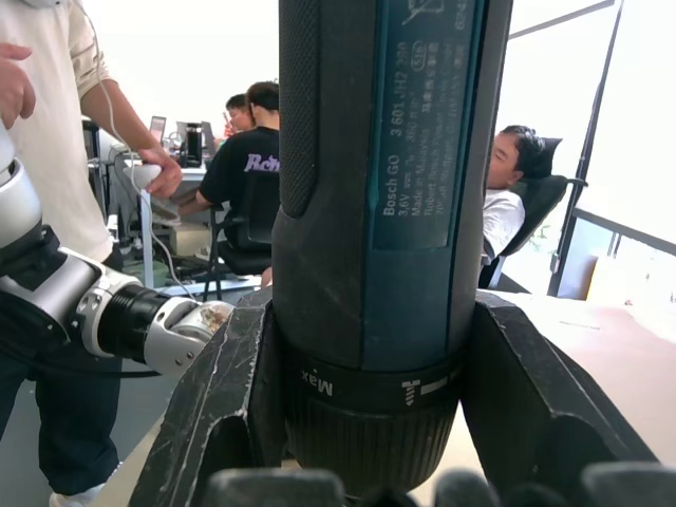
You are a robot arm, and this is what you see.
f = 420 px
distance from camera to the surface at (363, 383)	2.8in.
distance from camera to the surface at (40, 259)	11.6in.
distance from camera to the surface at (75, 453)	35.9in.
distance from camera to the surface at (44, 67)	26.4in.
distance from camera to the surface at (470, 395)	3.2in.
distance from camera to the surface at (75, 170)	29.2in.
